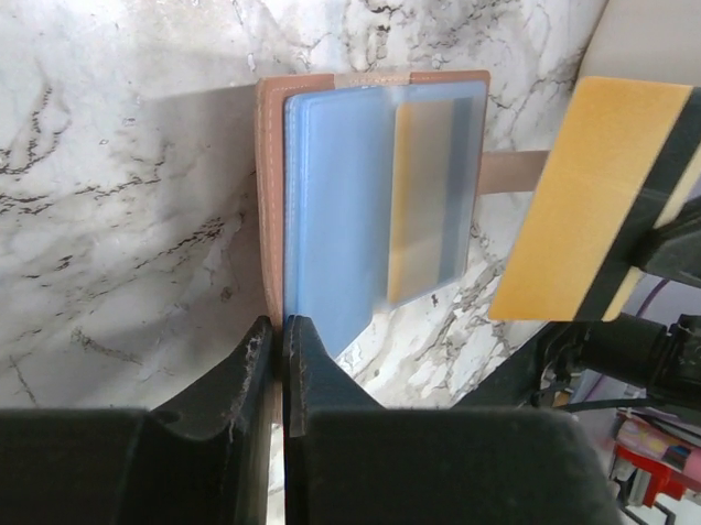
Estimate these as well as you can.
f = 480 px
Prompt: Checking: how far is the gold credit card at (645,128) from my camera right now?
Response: Around 138 mm

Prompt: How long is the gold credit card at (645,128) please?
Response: Around 84 mm

